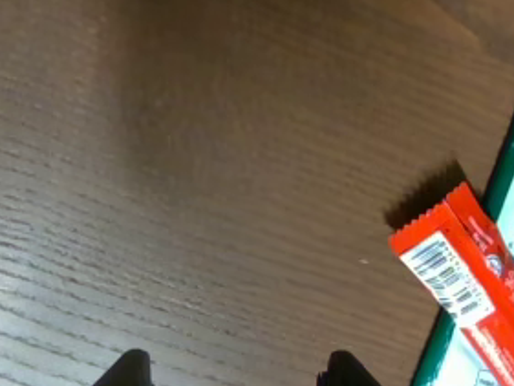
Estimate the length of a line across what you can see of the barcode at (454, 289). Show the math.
Physical span ≈ 3.2 cm
Edges: (421, 244), (477, 319)
Span in pixels = √((477 - 421)² + (319 - 244)²) = 94 px
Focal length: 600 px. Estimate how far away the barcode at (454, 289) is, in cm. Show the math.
Depth = focal length × physical span / span in pixels = 600 × 3.2 / 94 = 20.4 cm
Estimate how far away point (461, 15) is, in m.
0.200
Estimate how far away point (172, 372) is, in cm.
20.1
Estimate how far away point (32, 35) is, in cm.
17.8
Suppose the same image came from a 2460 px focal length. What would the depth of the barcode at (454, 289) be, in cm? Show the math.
Depth = focal length × physical span / span in pixels = 2460 × 3.2 / 94 = 83.7 cm
